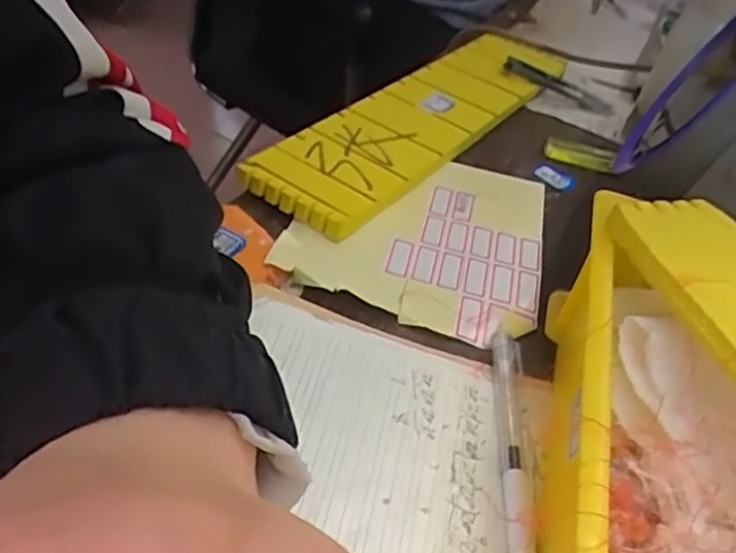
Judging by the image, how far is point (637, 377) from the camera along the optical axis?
287mm

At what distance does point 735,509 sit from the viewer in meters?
0.26

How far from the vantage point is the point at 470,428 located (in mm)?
307

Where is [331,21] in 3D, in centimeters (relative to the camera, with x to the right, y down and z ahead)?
(-4.2, -29.5, 78.5)

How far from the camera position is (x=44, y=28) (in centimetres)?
26.0

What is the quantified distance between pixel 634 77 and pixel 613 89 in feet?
0.07

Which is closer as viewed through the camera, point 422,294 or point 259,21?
point 422,294

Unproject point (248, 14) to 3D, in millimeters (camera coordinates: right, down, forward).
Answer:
(-164, -361, 936)

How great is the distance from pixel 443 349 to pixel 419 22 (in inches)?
22.54

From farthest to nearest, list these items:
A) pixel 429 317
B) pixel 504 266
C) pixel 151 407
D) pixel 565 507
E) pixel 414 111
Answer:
pixel 414 111 → pixel 504 266 → pixel 429 317 → pixel 565 507 → pixel 151 407

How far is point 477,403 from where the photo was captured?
0.32m

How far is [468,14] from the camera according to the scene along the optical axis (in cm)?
89.0

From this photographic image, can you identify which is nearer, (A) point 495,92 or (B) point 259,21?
(A) point 495,92

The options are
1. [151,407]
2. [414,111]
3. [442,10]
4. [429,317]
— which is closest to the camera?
[151,407]

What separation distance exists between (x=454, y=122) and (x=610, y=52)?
0.24m

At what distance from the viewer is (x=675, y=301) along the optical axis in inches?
10.96

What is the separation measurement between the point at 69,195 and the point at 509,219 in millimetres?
293

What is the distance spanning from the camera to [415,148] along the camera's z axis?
464mm

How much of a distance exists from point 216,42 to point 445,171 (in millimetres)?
664

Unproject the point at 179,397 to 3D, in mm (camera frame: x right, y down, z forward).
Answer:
(-45, 29, 161)

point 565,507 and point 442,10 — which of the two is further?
point 442,10

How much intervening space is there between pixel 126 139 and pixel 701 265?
23.8 cm

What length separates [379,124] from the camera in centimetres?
47.7
